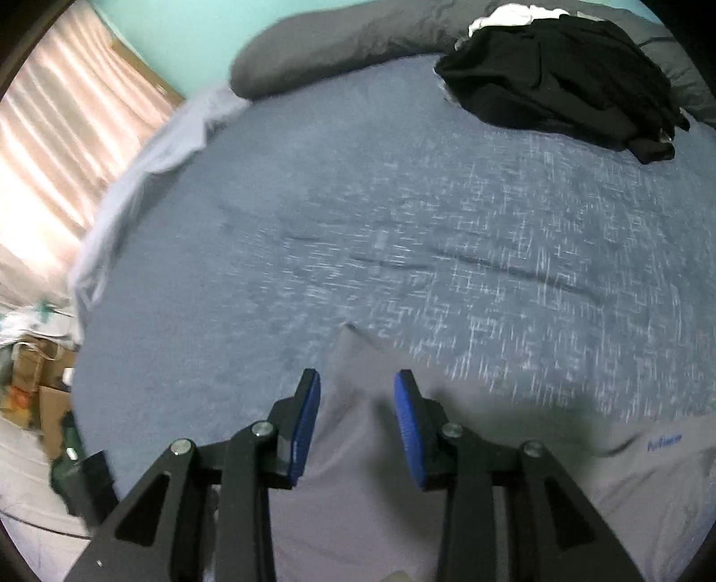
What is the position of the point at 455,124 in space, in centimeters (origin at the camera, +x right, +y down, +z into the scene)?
(13.0, -24.4, 28.8)

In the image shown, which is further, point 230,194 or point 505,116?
point 230,194

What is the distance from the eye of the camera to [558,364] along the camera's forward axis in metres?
0.146

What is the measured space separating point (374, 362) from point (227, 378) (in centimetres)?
15.1

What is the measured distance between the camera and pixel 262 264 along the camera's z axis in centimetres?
29.4

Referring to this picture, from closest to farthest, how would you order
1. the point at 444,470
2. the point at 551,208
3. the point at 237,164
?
the point at 444,470, the point at 551,208, the point at 237,164

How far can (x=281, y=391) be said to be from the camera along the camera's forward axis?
0.217m

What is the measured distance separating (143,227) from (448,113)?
2.643ft

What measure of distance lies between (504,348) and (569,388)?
5.7 centimetres

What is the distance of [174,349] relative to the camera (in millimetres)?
297

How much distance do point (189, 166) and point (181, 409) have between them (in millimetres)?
781

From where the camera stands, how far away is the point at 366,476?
16.4 cm

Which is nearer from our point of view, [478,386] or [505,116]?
[478,386]

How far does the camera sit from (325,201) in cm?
30.3

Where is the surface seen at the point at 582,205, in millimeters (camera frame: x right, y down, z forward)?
(212, -97, 181)

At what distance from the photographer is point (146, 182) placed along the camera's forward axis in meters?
0.607

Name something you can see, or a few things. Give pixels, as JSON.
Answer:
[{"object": "pink curtain", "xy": [67, 134]}, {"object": "long dark grey pillow", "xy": [340, 45]}]

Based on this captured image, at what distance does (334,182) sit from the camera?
1.032ft
